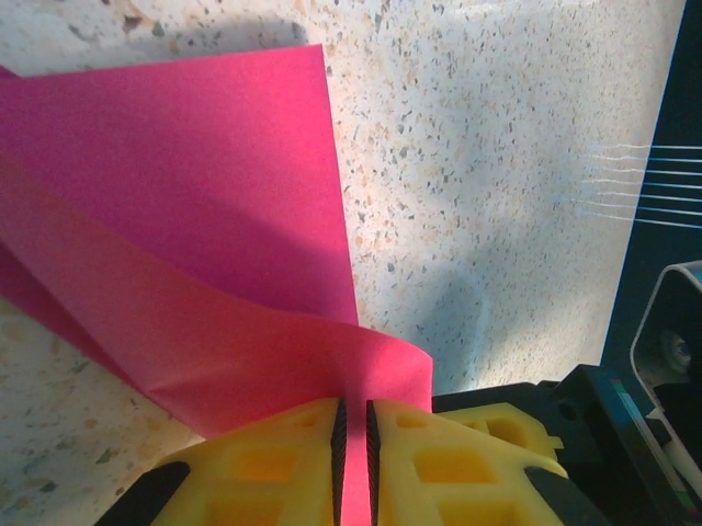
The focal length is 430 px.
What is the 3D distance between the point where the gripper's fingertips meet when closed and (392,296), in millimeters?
52

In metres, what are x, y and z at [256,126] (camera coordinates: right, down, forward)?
(-0.018, -0.026, 0.082)

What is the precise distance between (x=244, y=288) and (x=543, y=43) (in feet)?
0.623

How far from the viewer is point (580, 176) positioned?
11.77 inches

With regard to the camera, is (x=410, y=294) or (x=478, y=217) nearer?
(x=410, y=294)

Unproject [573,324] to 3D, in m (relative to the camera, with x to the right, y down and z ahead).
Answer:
(0.201, 0.056, 0.383)

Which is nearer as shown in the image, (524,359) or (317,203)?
(317,203)

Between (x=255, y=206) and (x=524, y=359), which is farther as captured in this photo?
(x=524, y=359)

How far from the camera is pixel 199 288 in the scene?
68mm

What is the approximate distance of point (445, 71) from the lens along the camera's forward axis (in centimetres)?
13.7

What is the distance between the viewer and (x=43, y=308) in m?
0.062

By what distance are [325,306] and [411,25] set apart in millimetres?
82

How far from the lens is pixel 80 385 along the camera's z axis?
70 mm

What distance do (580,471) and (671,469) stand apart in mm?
26

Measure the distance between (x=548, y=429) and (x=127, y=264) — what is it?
123 mm

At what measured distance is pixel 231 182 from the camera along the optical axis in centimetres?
8.1

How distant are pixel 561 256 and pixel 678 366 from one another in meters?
0.200

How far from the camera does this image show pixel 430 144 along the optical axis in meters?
0.138

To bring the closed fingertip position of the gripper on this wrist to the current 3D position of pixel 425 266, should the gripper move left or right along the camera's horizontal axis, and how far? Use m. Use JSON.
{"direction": "right", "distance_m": 0.025}

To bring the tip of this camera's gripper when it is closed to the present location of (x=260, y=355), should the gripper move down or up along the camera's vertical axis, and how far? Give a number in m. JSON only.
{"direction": "up", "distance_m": 0.017}

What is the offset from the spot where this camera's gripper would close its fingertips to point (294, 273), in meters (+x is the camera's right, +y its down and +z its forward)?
(-0.014, -0.032, 0.005)

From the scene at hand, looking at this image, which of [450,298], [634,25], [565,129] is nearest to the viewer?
[450,298]

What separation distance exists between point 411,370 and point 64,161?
0.084 metres

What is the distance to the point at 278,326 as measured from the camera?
7.8cm

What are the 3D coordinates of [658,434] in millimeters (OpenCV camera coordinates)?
(95, 53, 130)

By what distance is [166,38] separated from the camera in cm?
7.0

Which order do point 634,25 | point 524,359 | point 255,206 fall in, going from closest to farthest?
point 255,206
point 524,359
point 634,25
